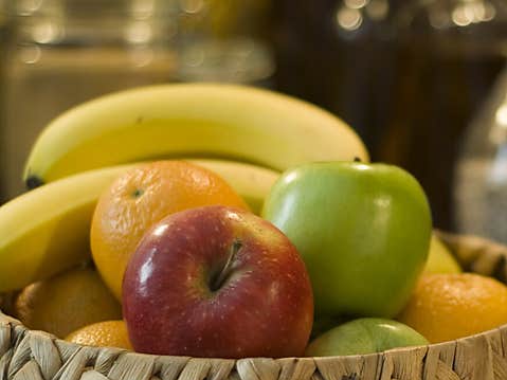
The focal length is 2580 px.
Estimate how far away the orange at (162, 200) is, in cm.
106.0
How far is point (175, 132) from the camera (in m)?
1.164
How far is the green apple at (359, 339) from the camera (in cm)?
103.0
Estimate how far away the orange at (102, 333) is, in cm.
104.2
